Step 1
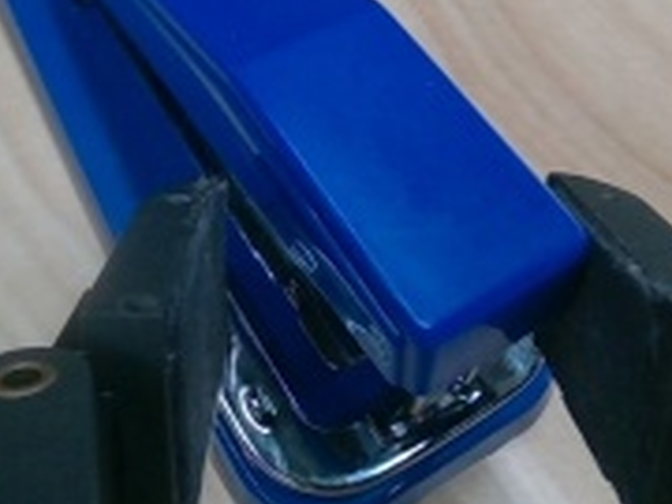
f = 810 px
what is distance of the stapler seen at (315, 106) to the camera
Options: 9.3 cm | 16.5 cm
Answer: 9.3 cm
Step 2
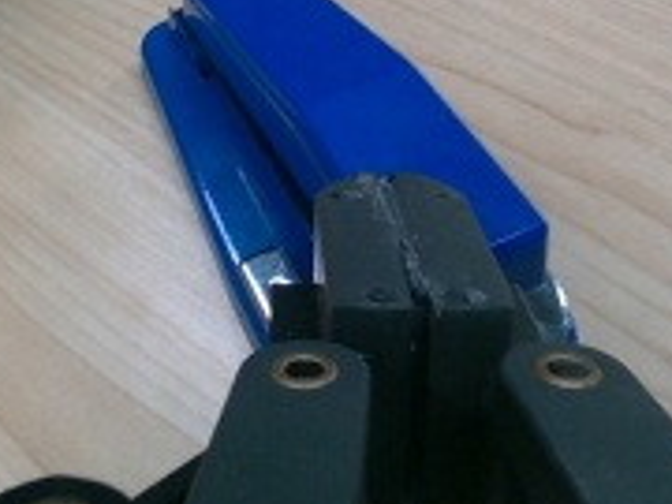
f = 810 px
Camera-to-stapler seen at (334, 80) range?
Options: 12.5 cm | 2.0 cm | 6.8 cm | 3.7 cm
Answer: 12.5 cm
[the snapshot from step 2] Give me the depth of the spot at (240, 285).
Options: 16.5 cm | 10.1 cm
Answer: 16.5 cm
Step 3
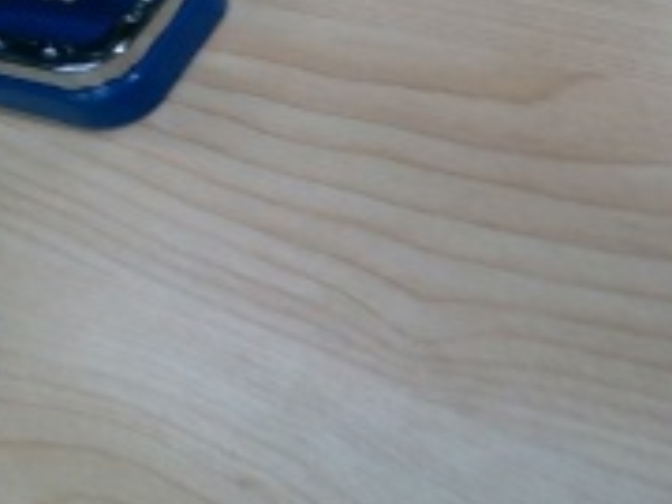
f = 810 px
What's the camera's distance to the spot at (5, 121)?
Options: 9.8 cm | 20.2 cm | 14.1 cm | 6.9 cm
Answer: 20.2 cm
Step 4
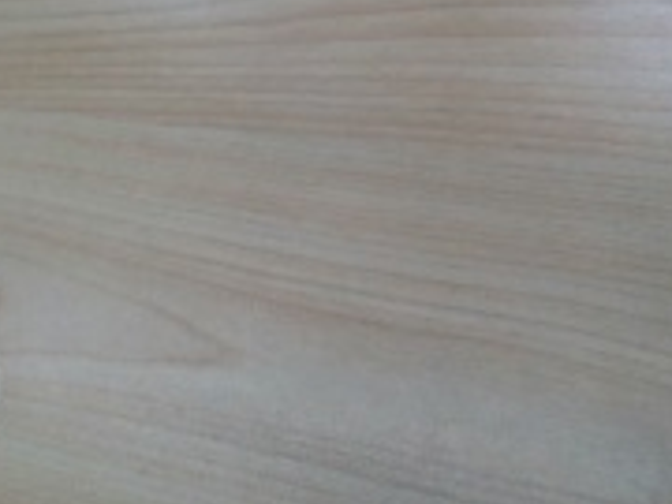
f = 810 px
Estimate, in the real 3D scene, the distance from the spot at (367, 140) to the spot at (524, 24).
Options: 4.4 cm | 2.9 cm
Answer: 4.4 cm
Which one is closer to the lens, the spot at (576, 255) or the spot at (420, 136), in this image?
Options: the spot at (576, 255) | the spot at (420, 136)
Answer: the spot at (576, 255)
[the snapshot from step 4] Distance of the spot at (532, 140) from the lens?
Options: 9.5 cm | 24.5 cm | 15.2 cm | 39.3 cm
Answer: 15.2 cm
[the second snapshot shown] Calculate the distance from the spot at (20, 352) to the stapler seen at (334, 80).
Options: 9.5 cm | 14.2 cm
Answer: 9.5 cm
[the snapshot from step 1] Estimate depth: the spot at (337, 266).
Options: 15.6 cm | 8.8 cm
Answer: 8.8 cm
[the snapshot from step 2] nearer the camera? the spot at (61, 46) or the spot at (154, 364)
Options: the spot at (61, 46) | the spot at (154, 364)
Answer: the spot at (154, 364)
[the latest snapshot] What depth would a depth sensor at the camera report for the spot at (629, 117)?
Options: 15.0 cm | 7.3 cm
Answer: 15.0 cm
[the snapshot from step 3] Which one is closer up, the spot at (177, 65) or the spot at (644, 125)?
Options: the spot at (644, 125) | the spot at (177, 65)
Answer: the spot at (644, 125)
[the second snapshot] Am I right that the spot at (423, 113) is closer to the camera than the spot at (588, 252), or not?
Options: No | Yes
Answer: Yes
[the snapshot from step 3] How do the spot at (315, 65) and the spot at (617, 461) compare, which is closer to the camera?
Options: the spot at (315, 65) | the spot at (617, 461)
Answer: the spot at (617, 461)
